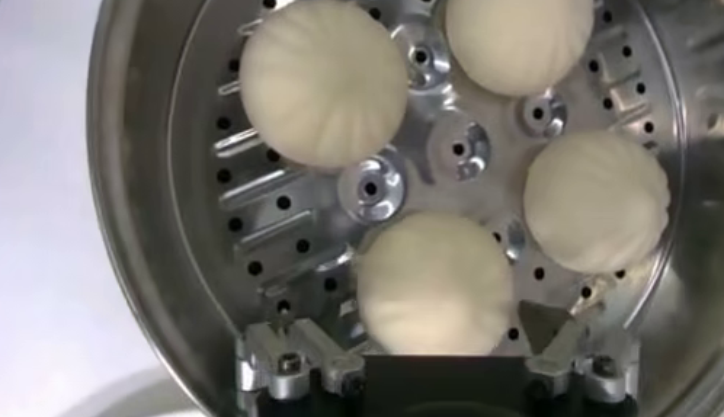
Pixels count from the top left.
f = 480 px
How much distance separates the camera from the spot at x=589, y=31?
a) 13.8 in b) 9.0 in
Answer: b
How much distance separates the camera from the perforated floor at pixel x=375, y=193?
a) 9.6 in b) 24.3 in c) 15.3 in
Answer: a
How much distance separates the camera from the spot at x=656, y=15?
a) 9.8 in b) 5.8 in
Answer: a
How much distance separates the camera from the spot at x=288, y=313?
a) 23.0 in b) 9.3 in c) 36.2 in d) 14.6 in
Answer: b
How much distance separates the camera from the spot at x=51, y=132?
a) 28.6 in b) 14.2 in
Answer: b
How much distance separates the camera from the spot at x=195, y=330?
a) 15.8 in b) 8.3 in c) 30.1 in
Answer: b
